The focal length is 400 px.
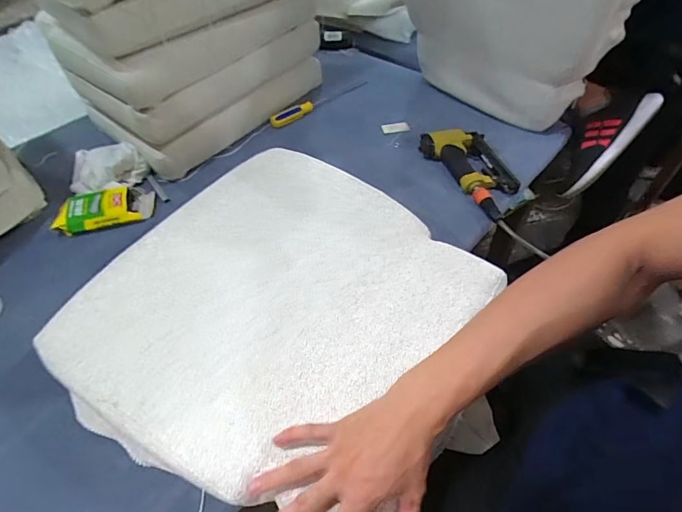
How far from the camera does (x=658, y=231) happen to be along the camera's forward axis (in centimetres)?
33.3

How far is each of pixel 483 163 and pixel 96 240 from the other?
2.534 feet

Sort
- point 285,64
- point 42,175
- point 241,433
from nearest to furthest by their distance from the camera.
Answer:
point 241,433 → point 42,175 → point 285,64

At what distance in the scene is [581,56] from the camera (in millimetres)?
710

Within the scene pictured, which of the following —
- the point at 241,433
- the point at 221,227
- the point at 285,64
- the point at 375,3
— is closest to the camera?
the point at 241,433

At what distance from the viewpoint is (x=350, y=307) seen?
1.726 ft

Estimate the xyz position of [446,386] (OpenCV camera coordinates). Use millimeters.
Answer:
(96, 120, 364)

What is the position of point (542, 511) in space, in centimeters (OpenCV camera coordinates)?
(18.2, 23.0, 35.7)

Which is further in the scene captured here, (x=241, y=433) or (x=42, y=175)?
(x=42, y=175)

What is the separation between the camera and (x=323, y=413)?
17.47 inches

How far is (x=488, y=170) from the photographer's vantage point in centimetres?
79.3

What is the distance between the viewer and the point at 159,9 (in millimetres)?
662

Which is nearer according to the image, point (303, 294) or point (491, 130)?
point (303, 294)

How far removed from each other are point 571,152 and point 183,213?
2.688 feet

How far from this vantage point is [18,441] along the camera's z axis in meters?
0.518

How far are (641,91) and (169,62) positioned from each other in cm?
102.0

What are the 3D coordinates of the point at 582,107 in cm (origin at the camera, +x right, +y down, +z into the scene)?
(55.2, -33.9, 90.6)

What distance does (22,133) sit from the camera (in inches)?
49.17

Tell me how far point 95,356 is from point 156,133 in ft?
1.513

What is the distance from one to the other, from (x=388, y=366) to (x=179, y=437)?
245 millimetres

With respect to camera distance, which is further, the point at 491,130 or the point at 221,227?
the point at 491,130

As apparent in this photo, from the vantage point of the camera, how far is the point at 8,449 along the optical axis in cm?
51.2

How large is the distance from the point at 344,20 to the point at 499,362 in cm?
128.7
